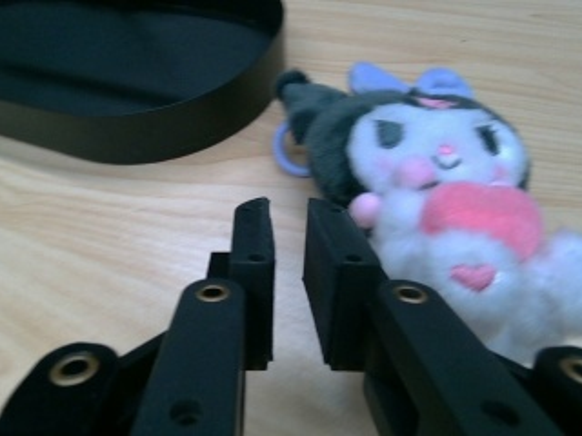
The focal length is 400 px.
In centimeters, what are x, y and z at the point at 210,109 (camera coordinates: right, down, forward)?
(-3.6, -4.9, 17.4)

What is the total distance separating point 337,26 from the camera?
0.845 ft

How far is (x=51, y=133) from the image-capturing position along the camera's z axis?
0.18 metres

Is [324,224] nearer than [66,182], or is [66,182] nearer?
[324,224]

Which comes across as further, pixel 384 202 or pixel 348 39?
pixel 348 39

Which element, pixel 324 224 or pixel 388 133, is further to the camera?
pixel 388 133

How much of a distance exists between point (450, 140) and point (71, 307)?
0.14 metres

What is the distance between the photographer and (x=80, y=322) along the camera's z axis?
137 millimetres

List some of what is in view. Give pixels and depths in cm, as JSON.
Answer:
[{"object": "plush toy", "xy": [453, 208], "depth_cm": 9.8}]

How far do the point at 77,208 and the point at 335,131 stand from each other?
12.1cm

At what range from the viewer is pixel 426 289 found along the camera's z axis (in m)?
0.08

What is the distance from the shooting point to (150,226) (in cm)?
16.3

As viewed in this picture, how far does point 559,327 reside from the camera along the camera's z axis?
92 millimetres

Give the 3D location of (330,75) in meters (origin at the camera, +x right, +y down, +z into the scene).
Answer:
(0.021, -0.080, 0.225)

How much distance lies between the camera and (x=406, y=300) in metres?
0.07

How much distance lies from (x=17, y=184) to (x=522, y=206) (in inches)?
8.11

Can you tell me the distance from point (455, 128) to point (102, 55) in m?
0.22

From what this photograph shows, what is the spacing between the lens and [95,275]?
14.9 centimetres
